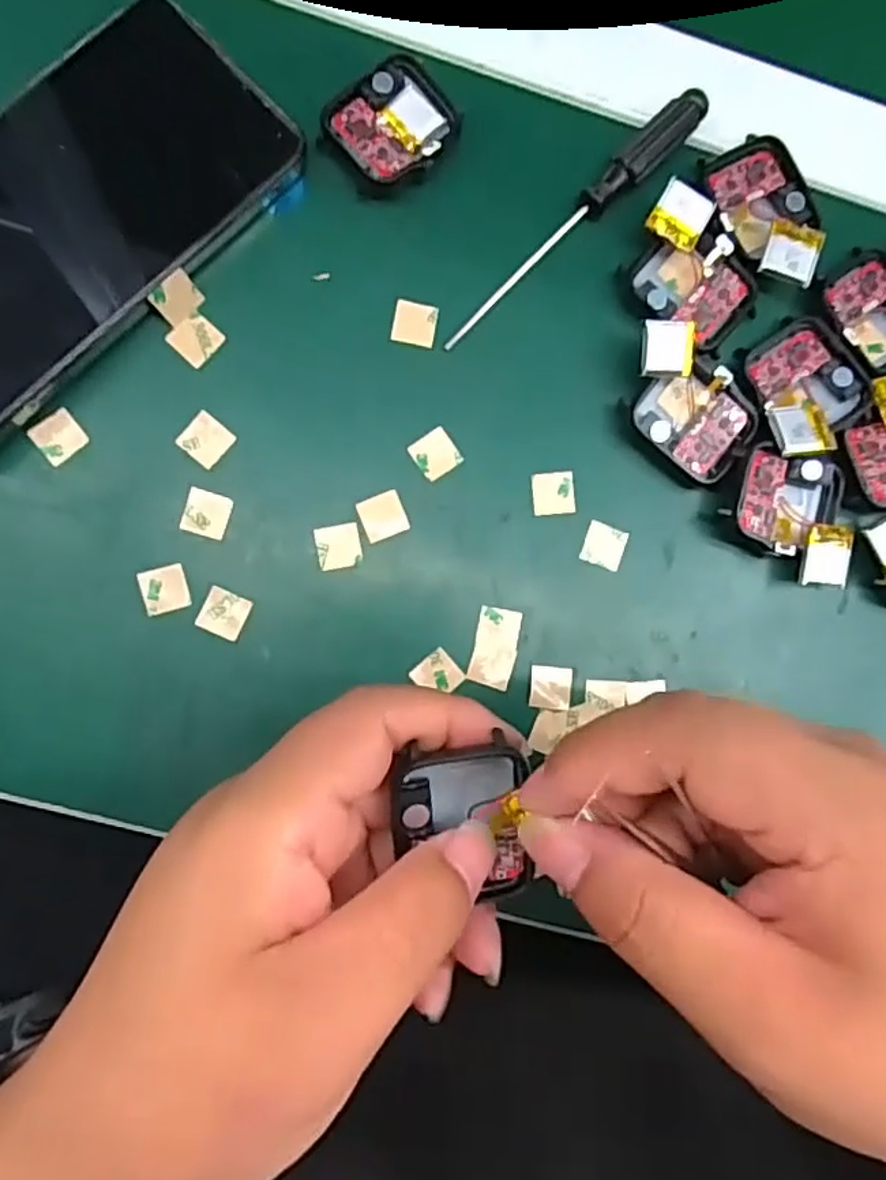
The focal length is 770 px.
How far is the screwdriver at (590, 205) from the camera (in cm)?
28.4
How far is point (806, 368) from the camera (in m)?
0.283
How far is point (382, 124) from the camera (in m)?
0.273
